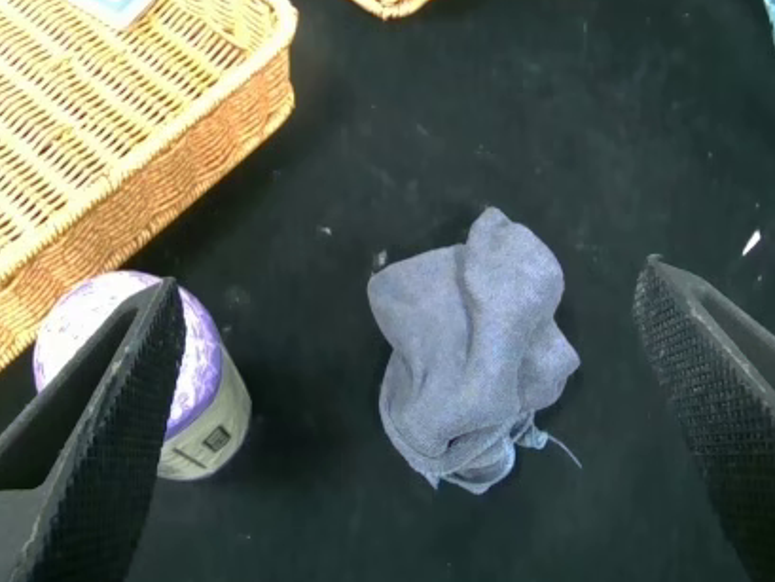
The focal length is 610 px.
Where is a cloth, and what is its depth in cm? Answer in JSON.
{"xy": [476, 351], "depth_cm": 26.9}
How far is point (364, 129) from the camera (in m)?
0.374
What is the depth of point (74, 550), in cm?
7.3
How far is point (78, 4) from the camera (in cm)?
37.2
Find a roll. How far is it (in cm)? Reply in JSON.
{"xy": [203, 423], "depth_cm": 22.0}
